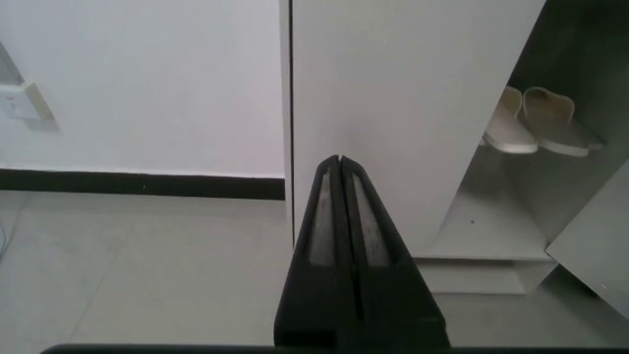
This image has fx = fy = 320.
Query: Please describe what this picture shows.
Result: The picture shows a dark gripper pointing towards a pale cabinet with footwear on a shelf, beside a white wall with a dark baseboard and a light-coloured floor.
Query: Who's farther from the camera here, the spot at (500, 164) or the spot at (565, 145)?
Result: The spot at (500, 164) lies farther out.
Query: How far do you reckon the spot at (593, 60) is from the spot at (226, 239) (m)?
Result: About 0.708 meters apart.
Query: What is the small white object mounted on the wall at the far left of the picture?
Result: It appears to be an electrical outlet or switch plate.
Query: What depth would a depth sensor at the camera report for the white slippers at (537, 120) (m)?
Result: About 0.466 meters.
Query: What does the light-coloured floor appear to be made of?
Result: It appears to be tile.
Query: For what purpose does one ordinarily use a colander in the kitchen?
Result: A colander is ordinarily used to drain water from foods such as pasta or washed vegetables.
